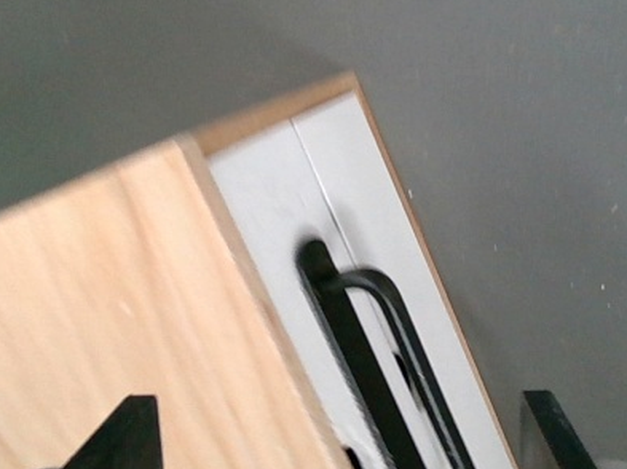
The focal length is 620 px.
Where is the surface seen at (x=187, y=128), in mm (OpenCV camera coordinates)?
(-97, -83, 489)

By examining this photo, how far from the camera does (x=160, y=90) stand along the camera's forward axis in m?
0.486

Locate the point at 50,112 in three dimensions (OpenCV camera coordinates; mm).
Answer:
(-218, -103, 535)

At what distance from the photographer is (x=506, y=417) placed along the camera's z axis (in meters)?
0.478

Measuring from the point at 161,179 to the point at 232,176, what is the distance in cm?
2.9

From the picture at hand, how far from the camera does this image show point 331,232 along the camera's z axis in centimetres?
32.5

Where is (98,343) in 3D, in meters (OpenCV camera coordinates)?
(-0.096, 0.049, 0.294)

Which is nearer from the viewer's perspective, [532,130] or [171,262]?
[171,262]

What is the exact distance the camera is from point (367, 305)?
0.308m

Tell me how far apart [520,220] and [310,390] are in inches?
8.56

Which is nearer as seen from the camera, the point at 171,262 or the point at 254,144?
the point at 171,262

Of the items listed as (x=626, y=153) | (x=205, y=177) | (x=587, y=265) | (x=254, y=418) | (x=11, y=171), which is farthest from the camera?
(x=11, y=171)

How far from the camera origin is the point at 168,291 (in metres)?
0.266

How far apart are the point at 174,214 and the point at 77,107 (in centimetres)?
32.0

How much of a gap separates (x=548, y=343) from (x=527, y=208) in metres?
0.106

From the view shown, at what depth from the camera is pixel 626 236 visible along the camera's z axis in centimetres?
38.9

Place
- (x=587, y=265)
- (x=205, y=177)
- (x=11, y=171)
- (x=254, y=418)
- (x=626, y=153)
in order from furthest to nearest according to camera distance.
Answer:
(x=11, y=171) → (x=587, y=265) → (x=626, y=153) → (x=254, y=418) → (x=205, y=177)

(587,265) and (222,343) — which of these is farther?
(587,265)

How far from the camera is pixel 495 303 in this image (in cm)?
44.4

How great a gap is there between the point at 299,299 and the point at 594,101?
229 millimetres

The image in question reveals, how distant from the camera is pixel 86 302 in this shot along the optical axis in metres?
0.286

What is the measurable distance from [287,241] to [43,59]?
0.342 meters

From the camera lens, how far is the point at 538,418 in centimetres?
13.2
